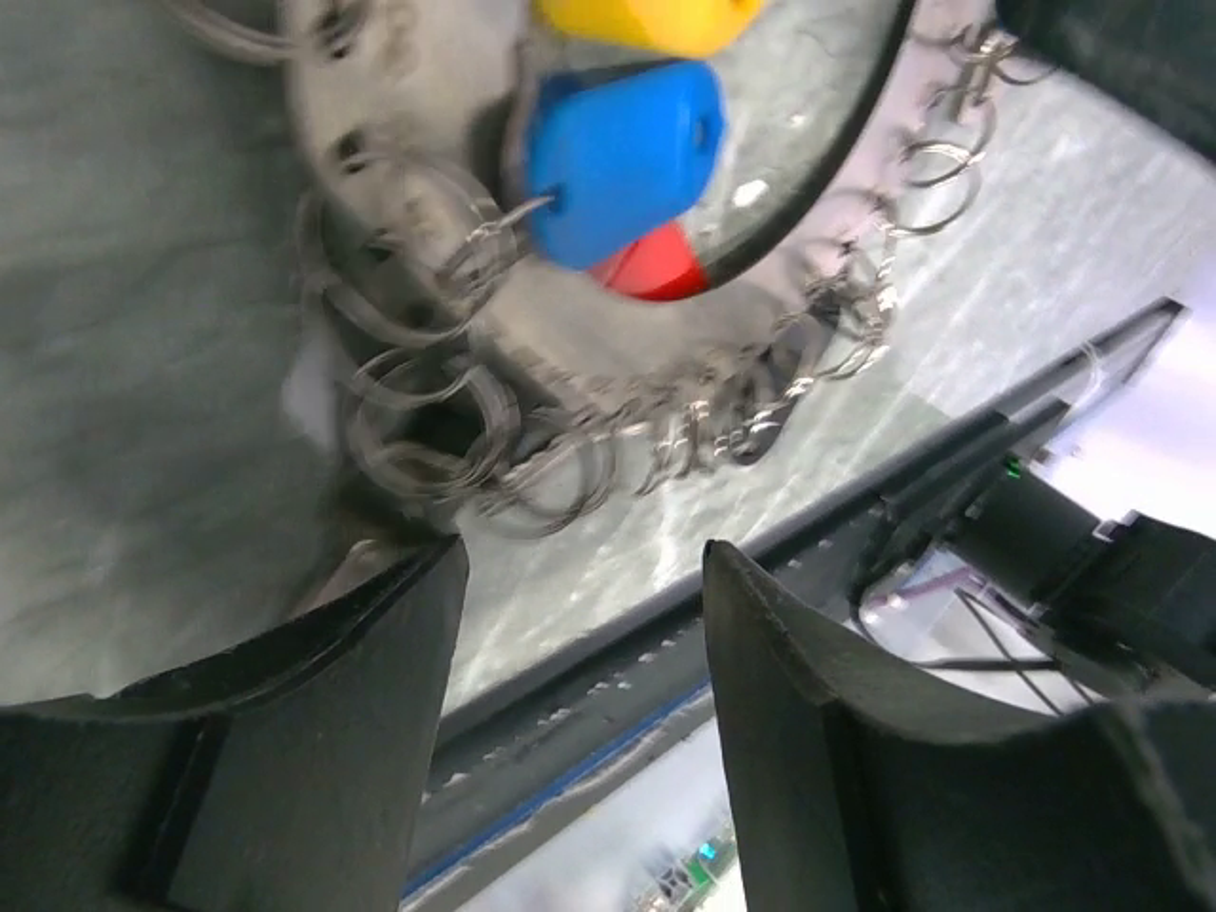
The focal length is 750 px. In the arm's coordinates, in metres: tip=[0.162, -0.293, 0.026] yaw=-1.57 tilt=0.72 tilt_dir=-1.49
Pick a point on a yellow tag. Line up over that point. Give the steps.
Yellow tag: at (669, 27)
Going straight down, the gripper lands at: (528, 502)
Gap right in the image ~ 0.020 m
Gap up in the image ~ 0.091 m
Image right, in the arm's axes = (cos(yaw), sin(yaw)) = (cos(-1.57), sin(-1.57)) = (0.001, -1.000)
Image up, in the arm's axes = (-sin(yaw), cos(yaw)) = (1.000, 0.001)
Move = gap right * image right + gap up * image up = 0.020 * (0.001, -1.000) + 0.091 * (1.000, 0.001) = (0.091, -0.020) m
Target = tip + move = (0.162, -0.293) + (0.091, -0.020) = (0.253, -0.313) m
Distance to move = sqrt(0.091**2 + (-0.020)**2) = 0.093 m
Lined up to begin with (within 0.02 m)? 0.093 >= 0.02, so no
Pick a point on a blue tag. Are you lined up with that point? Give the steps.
Blue tag: at (622, 152)
Going straight down, the gripper lands at: (528, 502)
Gap right in the image ~ 0.013 m
Gap up in the image ~ 0.077 m
Image right, in the arm's axes = (cos(yaw), sin(yaw)) = (cos(-1.57), sin(-1.57)) = (0.001, -1.000)
Image up, in the arm's axes = (-sin(yaw), cos(yaw)) = (1.000, 0.001)
Move = gap right * image right + gap up * image up = 0.013 * (0.001, -1.000) + 0.077 * (1.000, 0.001) = (0.077, -0.013) m
Target = tip + move = (0.162, -0.293) + (0.077, -0.013) = (0.239, -0.306) m
Distance to move = sqrt(0.077**2 + (-0.013)**2) = 0.078 m
Lined up (within 0.02 m)? 0.078 >= 0.02, so no
